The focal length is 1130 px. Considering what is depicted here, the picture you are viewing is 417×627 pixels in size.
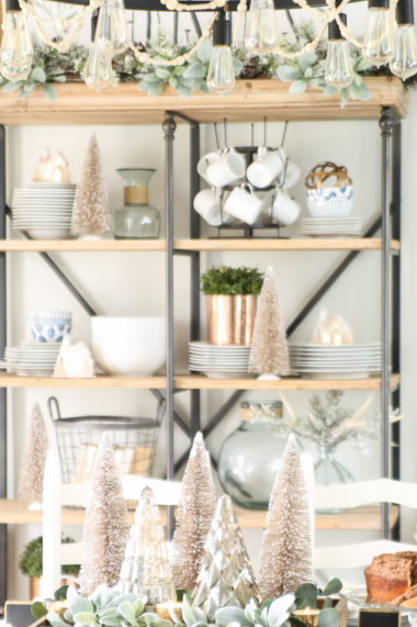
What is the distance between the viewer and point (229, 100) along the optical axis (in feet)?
10.1

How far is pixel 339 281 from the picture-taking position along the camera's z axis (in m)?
3.42

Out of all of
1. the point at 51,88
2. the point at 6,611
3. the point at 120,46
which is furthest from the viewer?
the point at 51,88

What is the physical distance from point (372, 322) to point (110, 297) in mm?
812

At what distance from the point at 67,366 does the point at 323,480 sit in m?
0.79

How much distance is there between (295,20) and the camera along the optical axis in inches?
133

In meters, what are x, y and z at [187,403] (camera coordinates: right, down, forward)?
(-0.07, 0.28, 3.49)

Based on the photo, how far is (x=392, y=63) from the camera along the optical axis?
5.62ft

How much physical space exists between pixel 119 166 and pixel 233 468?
3.33 ft

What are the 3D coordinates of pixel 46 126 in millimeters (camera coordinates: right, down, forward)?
(-509, -586, 3538)

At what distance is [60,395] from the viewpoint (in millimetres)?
3562

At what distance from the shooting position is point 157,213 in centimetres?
332

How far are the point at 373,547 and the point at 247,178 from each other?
1.15 m

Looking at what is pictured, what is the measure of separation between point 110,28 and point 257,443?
183cm

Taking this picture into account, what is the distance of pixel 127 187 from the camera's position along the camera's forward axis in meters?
3.31

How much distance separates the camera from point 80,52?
3.15m

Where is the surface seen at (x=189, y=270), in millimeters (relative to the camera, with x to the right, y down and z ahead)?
(-59, -132, 3480)

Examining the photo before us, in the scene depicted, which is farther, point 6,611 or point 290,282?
point 290,282

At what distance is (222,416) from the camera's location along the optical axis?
3468 millimetres

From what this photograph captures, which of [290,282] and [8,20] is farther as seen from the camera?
[290,282]

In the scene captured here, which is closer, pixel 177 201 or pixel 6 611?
pixel 6 611

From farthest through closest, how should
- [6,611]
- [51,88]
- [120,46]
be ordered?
[51,88]
[6,611]
[120,46]

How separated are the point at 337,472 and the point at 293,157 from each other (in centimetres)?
97
